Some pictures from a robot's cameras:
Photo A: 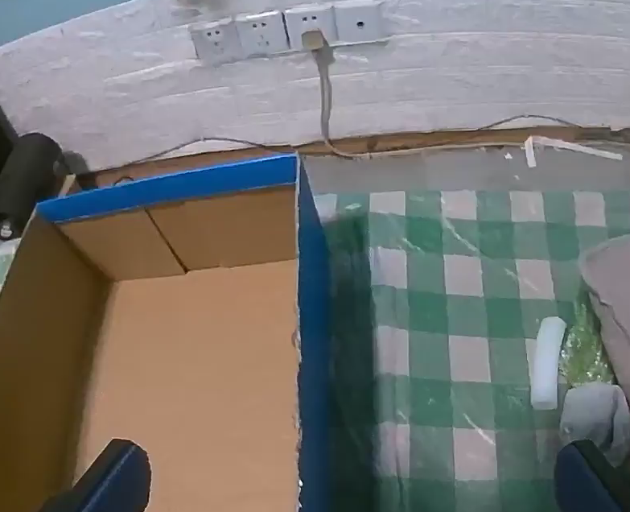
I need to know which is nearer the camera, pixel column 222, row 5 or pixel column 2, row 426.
Pixel column 2, row 426 is the nearer one.
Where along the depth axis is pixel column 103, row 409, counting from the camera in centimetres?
About 36 cm from the camera.
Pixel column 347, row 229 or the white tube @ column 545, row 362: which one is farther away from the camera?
Pixel column 347, row 229 is further away.
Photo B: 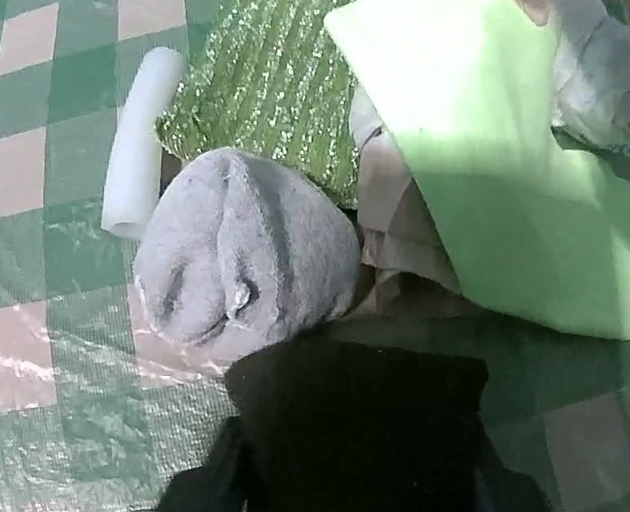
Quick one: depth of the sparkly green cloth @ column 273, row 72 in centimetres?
About 17 cm from the camera.
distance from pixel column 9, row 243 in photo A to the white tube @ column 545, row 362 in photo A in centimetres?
55 cm or so.
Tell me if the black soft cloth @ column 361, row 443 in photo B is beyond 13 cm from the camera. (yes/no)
No
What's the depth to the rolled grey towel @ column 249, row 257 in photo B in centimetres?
Somewhere near 11 cm.
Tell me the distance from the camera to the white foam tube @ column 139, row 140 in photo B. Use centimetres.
16 cm.
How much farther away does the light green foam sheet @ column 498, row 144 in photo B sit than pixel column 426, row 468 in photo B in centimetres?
By about 4 cm.
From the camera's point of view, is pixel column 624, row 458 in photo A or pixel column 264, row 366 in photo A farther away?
Pixel column 264, row 366 in photo A, it's more distant.
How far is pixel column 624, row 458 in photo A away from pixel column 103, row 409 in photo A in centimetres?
It comes to 38 cm.
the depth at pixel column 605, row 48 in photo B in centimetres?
The camera is 13 cm from pixel column 605, row 48 in photo B.
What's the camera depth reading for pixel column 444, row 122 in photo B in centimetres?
I'd estimate 13 cm.
